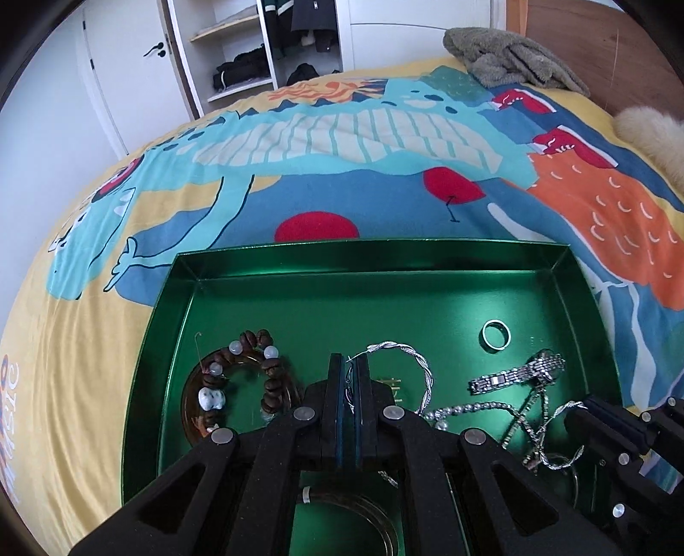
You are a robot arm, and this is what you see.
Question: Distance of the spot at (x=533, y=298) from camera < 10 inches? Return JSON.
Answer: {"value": true}

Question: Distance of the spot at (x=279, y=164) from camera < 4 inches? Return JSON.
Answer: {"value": false}

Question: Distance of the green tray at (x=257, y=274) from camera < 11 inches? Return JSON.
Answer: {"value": true}

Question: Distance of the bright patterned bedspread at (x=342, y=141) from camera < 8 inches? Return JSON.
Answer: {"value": false}

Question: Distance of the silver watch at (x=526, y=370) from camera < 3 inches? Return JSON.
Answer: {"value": false}

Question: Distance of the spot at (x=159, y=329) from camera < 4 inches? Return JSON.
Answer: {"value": false}

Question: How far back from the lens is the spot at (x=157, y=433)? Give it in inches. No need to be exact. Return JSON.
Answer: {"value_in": 5}

